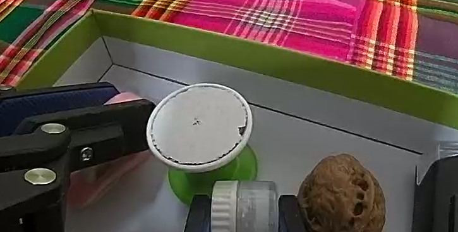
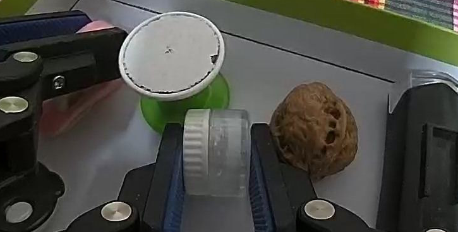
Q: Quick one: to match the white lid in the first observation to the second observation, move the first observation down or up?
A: Up.
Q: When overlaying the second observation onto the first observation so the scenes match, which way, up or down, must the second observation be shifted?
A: Down.
